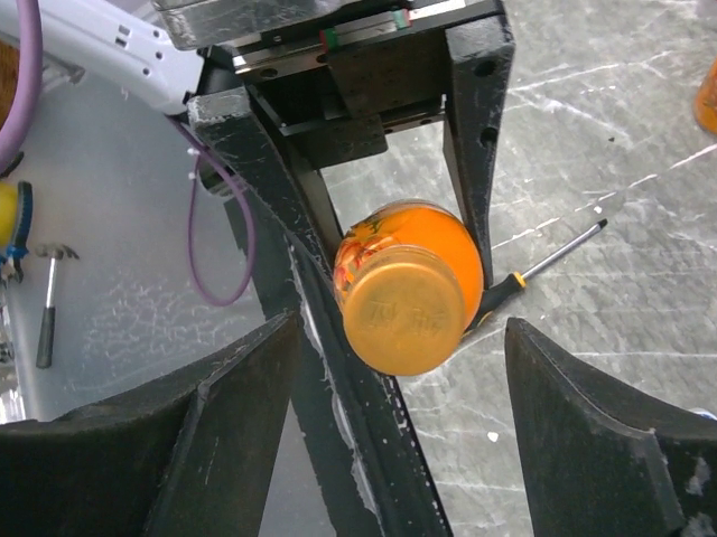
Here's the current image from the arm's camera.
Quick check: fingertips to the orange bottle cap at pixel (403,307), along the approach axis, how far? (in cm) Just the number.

0.9

